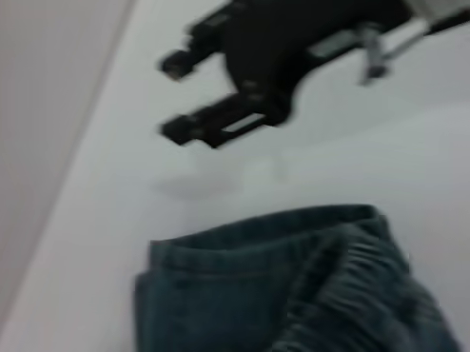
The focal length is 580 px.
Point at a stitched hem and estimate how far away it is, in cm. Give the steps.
Pixel: (261, 229)
Opposite edges: (154, 268), (382, 217)
Apparent span = √((382 - 154)² + (268 - 217)²) = 234 px
Physical span ≈ 15.7 cm
Distance from the camera = focal length × physical span / apparent span = 580 × 15.7 / 234 = 38.9 cm
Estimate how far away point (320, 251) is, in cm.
37.3
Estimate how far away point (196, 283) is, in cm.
39.2
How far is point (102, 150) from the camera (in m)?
0.497
